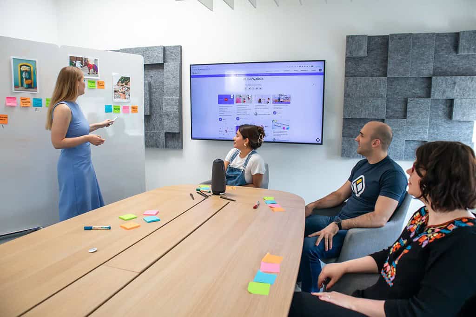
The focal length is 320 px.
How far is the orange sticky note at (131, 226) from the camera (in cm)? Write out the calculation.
Edges: (120, 227), (139, 224)
True span ≈ 9.6 cm
Span in pixels = √((139 - 120)² + (227 - 224)²) = 19 px
Distance = focal length · true span / span in pixels = 320 · 9.6 / 19 = 161.7 cm
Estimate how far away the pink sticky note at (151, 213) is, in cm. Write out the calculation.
Edges: (143, 213), (158, 212)
True span ≈ 8.8 cm
Span in pixels = √((158 - 143)² + (213 - 212)²) = 15 px
Distance = focal length · true span / span in pixels = 320 · 8.8 / 15 = 187.7 cm
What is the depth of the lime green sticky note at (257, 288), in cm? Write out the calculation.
Edges: (247, 287), (269, 289)
True span ≈ 7.6 cm
Span in pixels = √((269 - 247)² + (289 - 287)²) = 22 px
Distance = focal length · true span / span in pixels = 320 · 7.6 / 22 = 110.5 cm
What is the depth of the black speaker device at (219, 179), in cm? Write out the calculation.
Edges: (218, 158), (218, 195)
True span ≈ 26.0 cm
Span in pixels = 195 - 158 = 37 px
Distance = focal length · true span / span in pixels = 320 · 26.0 / 37 = 224.9 cm
